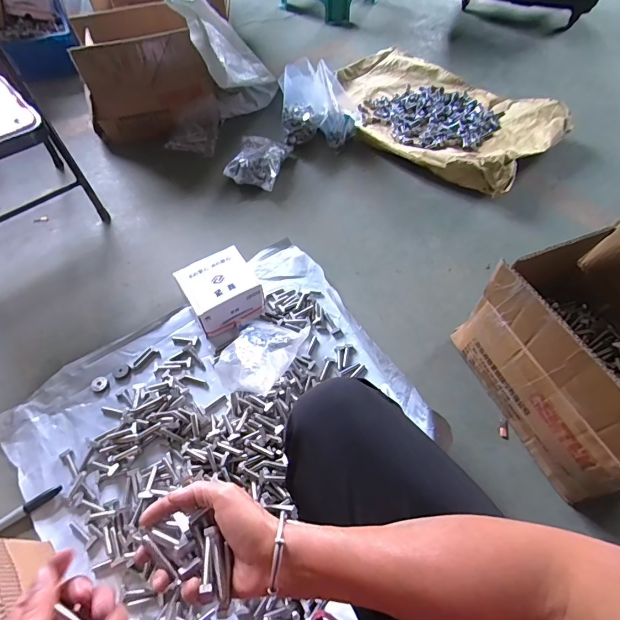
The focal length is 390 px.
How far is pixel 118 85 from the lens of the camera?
43.08 inches

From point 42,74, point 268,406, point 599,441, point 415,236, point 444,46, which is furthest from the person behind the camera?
point 444,46

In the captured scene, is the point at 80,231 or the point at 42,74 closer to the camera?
the point at 80,231

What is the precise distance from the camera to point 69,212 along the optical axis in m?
1.05

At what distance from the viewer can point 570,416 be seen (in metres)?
0.58

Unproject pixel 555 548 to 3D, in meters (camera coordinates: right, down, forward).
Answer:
(0.176, 0.171, 0.279)

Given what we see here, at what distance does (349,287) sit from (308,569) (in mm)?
661

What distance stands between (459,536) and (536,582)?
0.176 ft

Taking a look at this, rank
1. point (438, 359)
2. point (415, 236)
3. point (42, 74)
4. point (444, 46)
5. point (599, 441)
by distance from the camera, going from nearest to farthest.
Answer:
point (599, 441)
point (438, 359)
point (415, 236)
point (42, 74)
point (444, 46)

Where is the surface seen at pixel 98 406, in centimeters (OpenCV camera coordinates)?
(-40.6, 18.6, 74.7)

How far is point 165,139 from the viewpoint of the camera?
1224 mm

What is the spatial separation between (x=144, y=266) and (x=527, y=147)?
108.3 cm

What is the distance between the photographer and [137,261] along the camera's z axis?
0.96 m

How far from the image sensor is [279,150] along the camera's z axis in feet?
3.71

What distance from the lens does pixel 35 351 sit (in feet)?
2.64

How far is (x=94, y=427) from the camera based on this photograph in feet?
2.38

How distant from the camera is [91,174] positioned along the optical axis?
3.711ft

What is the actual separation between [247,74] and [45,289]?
0.84 meters

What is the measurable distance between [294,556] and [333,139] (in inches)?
44.95

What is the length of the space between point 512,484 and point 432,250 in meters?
0.54

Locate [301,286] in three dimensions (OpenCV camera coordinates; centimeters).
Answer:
(-2.0, -5.6, 90.9)

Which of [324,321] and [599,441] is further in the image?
[324,321]

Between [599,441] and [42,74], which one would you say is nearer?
[599,441]
